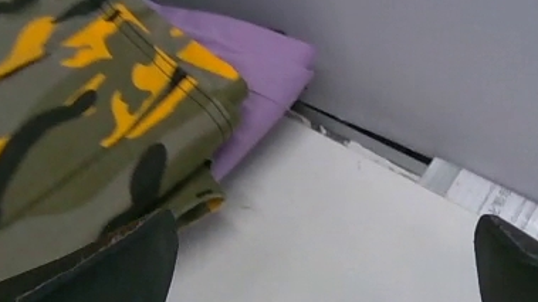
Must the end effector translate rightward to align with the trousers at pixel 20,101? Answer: no
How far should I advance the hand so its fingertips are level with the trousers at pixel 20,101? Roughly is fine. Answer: 6 inches
